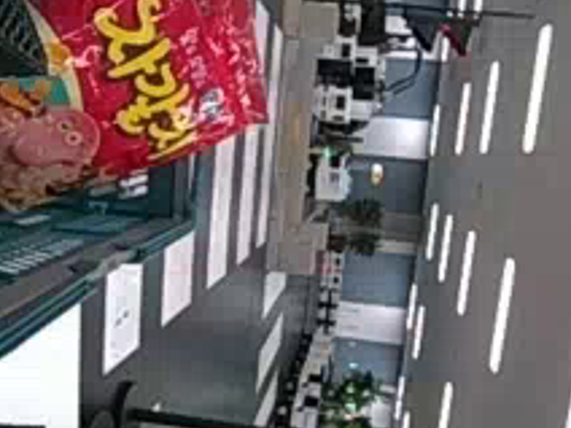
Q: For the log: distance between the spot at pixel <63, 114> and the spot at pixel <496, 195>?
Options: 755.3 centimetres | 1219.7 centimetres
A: 755.3 centimetres
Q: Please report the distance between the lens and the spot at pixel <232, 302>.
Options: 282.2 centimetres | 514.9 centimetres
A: 514.9 centimetres
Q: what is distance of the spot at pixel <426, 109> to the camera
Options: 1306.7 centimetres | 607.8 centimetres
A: 1306.7 centimetres
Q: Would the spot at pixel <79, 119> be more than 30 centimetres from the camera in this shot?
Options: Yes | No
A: Yes
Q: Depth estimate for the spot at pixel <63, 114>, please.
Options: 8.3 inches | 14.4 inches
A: 14.4 inches
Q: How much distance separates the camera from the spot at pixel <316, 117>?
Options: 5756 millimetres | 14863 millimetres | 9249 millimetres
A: 9249 millimetres
